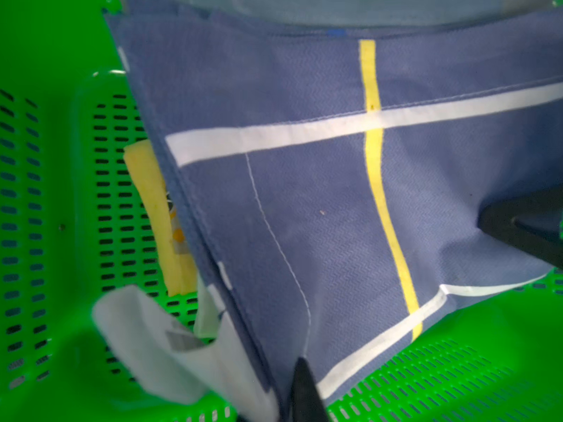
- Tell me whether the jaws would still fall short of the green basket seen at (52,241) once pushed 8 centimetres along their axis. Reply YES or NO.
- NO
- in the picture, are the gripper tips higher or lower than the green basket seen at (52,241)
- lower
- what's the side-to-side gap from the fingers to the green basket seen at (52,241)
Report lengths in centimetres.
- left 12.8 centimetres
